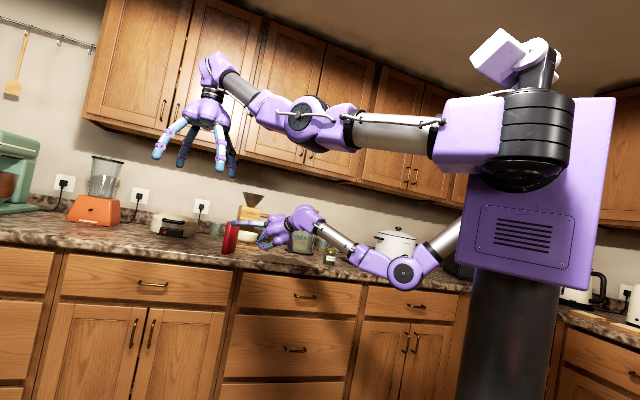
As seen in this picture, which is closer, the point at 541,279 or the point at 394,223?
the point at 541,279

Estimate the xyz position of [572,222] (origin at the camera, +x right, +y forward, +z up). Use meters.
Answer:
(0.388, 0.465, -0.035)

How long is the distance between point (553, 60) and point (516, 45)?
0.296ft

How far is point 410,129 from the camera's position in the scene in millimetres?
494

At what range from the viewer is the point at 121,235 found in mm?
1241

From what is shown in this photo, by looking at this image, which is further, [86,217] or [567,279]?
[86,217]

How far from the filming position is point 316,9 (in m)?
1.472

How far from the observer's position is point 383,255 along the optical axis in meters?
0.935

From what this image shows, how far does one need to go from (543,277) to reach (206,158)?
1.690 m

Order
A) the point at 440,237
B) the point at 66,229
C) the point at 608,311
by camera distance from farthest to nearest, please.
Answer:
the point at 608,311, the point at 66,229, the point at 440,237

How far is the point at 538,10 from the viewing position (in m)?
1.226

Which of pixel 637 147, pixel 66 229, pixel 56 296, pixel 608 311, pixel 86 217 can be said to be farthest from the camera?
pixel 608 311

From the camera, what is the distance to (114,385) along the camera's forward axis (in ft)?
3.612

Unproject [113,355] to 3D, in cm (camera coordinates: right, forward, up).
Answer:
(-75.2, 110.2, -56.7)

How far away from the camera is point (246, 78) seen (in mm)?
1527

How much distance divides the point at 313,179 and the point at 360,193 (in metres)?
0.361

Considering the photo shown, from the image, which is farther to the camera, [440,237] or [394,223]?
[394,223]

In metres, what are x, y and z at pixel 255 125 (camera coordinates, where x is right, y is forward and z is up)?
(-0.330, 1.548, 0.381)

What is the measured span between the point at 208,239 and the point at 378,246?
1038 mm

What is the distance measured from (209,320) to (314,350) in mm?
486

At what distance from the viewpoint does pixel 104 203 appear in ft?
4.466

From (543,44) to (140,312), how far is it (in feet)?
4.710

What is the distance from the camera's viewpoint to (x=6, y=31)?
145.4cm
